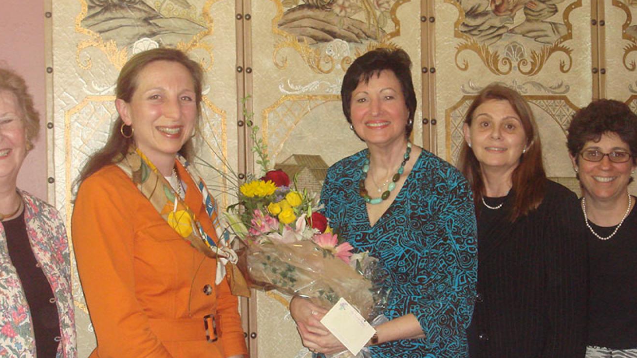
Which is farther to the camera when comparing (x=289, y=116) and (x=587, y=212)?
(x=289, y=116)

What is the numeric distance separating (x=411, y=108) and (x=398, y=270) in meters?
0.57

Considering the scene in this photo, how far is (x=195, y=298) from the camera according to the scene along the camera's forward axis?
2.00 meters

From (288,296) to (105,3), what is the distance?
149cm

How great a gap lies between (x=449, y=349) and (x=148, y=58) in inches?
51.3

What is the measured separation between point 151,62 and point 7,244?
701 millimetres

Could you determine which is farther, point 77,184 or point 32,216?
point 77,184

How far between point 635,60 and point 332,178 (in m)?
1.75

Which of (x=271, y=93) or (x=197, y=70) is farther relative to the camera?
(x=271, y=93)

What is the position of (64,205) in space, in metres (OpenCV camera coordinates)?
(-1.08, 0.11, 2.81)

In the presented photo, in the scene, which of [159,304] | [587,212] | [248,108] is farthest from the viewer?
[248,108]

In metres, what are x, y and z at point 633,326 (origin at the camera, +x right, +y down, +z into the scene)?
(1.09, 0.51, 2.26)

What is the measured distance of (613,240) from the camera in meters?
2.33

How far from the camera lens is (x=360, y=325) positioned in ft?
6.32

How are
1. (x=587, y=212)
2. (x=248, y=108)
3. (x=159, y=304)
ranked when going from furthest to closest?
(x=248, y=108) > (x=587, y=212) > (x=159, y=304)

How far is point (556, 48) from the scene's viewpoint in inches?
121

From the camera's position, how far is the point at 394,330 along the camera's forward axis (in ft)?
6.49

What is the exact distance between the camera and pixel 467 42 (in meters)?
3.02

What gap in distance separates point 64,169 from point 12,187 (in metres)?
0.77

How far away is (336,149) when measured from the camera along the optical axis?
9.72ft

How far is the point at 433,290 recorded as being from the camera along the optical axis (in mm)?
2002

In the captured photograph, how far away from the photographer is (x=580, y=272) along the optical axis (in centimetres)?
212

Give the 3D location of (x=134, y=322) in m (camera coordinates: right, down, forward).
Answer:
(-0.51, 0.39, 1.80)
